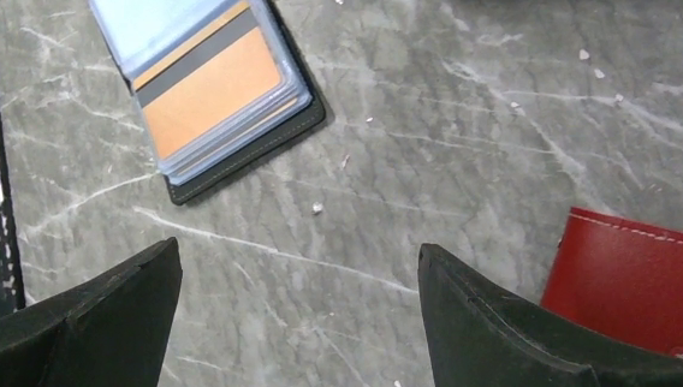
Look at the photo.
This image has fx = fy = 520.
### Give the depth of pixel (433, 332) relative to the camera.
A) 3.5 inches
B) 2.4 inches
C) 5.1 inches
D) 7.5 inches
C)

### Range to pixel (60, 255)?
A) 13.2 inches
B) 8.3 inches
A)

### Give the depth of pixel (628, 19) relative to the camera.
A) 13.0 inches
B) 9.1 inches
B)

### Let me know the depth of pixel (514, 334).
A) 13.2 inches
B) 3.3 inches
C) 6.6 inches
B)

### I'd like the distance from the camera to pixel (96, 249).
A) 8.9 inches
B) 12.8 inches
B)

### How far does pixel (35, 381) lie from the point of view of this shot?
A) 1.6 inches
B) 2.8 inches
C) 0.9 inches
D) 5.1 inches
B)

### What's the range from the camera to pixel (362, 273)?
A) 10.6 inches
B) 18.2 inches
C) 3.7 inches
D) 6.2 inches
A)

